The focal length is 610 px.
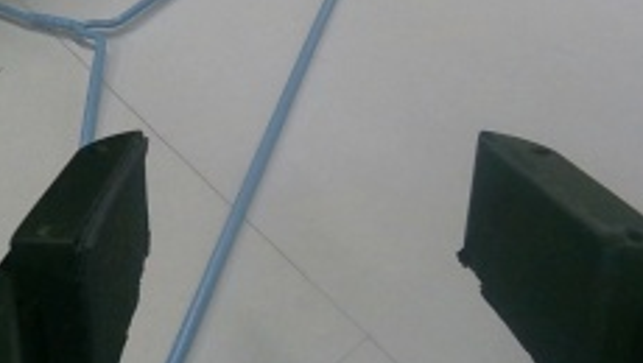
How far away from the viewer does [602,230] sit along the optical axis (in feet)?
0.249

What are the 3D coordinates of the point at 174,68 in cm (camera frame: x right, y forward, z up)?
(-6.6, 26.6, 5.1)

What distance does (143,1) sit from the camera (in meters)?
0.292

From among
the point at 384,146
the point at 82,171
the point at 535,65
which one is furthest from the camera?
the point at 535,65

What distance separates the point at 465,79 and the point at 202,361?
15.0 centimetres

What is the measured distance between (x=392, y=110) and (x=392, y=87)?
1.2 centimetres

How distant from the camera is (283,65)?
0.263 meters

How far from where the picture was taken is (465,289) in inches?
7.74

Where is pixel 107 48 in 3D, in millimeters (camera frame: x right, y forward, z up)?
(-102, 278, 63)

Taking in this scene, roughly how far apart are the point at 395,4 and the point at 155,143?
0.129 m

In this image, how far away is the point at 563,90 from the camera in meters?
0.244

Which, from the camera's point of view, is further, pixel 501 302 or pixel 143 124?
pixel 143 124

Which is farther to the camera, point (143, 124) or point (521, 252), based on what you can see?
point (143, 124)

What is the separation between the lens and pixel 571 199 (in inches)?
3.25

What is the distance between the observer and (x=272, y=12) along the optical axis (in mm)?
286

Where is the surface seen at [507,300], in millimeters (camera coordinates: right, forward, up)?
(28, 97, -18)

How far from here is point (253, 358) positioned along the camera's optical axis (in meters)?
0.186

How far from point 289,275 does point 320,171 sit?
44mm

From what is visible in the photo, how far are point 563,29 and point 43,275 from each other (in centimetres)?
25.0

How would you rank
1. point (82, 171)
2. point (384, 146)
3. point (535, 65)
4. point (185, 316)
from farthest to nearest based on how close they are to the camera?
1. point (535, 65)
2. point (384, 146)
3. point (185, 316)
4. point (82, 171)

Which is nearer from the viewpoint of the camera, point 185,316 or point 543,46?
point 185,316

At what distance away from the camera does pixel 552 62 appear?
0.833ft
